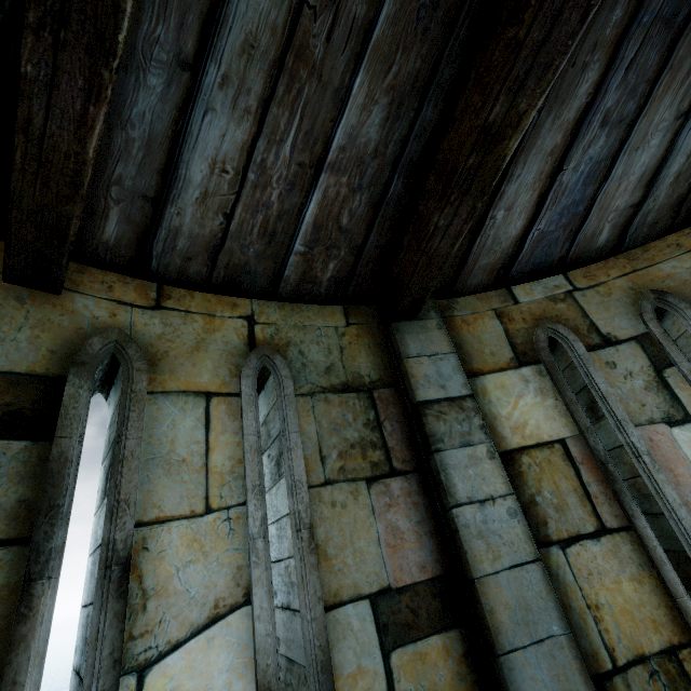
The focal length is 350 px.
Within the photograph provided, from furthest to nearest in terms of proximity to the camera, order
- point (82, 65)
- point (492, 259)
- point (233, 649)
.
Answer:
point (492, 259), point (233, 649), point (82, 65)

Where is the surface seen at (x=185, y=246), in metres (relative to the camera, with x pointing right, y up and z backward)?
(-1.02, 0.63, -2.19)

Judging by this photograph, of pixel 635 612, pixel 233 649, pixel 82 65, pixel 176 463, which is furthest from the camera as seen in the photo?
pixel 635 612

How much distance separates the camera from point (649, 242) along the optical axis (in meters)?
3.17

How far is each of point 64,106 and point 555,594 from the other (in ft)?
10.9

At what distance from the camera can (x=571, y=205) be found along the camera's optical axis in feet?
8.41

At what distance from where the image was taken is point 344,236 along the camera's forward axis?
2.38 m

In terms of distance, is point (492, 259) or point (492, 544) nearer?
point (492, 544)

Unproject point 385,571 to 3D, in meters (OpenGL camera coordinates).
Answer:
(0.24, -1.34, -2.05)

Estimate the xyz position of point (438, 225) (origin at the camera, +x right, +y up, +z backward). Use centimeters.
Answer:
(56, 72, -208)

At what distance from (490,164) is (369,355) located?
1.57 meters

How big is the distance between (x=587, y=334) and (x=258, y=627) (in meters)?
3.22

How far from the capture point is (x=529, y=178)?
7.45 feet

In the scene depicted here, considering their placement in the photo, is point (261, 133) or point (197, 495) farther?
point (197, 495)

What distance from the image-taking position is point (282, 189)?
1.99 m

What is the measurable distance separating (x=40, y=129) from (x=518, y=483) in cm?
320

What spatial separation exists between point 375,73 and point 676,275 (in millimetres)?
3141

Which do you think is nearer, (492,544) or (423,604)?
(423,604)

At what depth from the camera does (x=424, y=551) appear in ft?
7.09

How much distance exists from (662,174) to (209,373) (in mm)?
3465

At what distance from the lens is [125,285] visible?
7.42 feet

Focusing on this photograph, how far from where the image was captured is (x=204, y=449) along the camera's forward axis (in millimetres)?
2006

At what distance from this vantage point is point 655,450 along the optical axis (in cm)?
252
